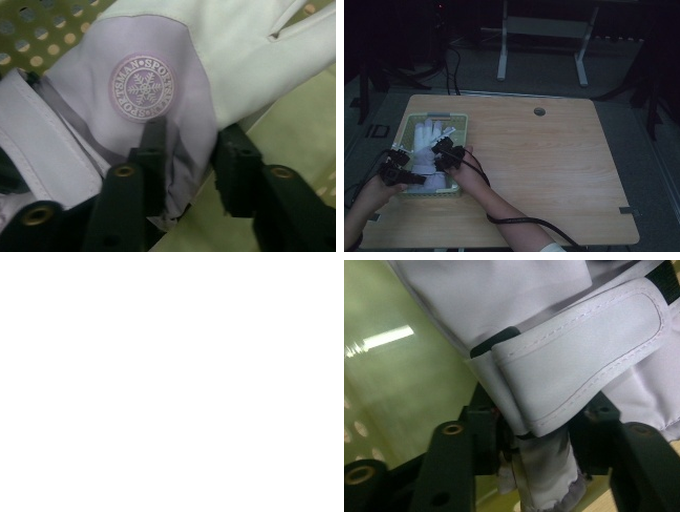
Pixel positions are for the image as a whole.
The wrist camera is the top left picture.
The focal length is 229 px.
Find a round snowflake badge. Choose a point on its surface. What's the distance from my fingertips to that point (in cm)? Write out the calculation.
Where the fingertips would meet: at (184, 139), depth ~ 11.2 cm
Round snowflake badge: at (144, 88), depth ~ 9.1 cm
Forward = object depth - fingertip depth = 9.1 - 11.2 = -2.1 cm
Right of the fingertips ~ -1.8 cm
Down from the fingertips ~ -2.1 cm
Total distance = sqrt(forward**2 + right**2 + down**2) = sqrt((-2.1)**2 + (-1.8)**2 + (-2.1)**2) = 3.5 cm
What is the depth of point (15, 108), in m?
0.085
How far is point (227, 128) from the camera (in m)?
0.095
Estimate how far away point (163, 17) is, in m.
0.087
